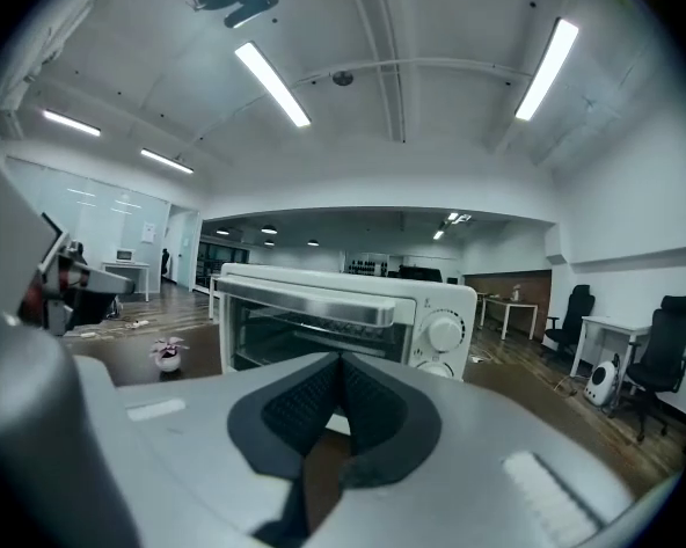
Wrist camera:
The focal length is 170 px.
What depth does the camera see pixel 486,326 at, in m? Roughly 3.56 m from the viewpoint.
What depth does the camera see pixel 481,212 at, in m? Roughly 2.09 m from the viewpoint.
What depth does the camera see pixel 432,304 at, in m? Roughly 0.19 m from the viewpoint.
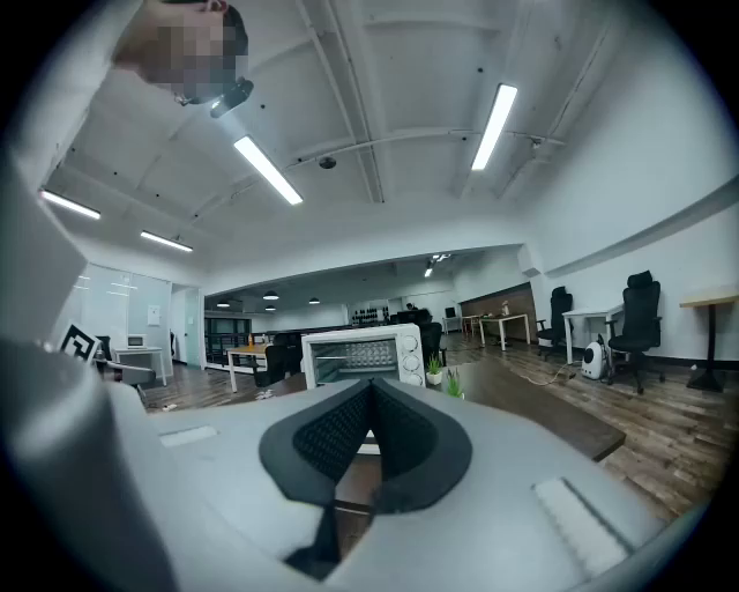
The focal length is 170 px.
What depth does the camera see the plant located at 435,370 at, in m? Roughly 0.68 m from the viewpoint.
What depth does the camera see the oven located at 360,354 at, in m? Roughly 0.79 m from the viewpoint.
What depth does the camera see pixel 323,237 at, in m? Roughly 3.21 m from the viewpoint.
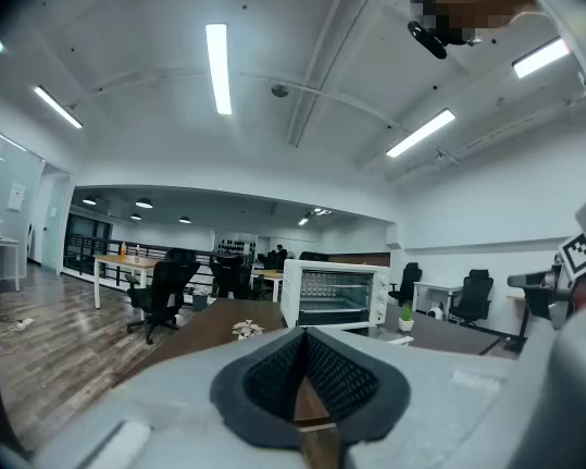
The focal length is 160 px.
What depth does the camera see the plant located at 408,316 at, in m? Roughly 0.56 m from the viewpoint.
What depth does the camera see the ornament located at 249,329 at, in m? Roughly 0.42 m from the viewpoint.
What depth does the camera see the table located at 204,335 at, in m? Roughly 0.44 m from the viewpoint.
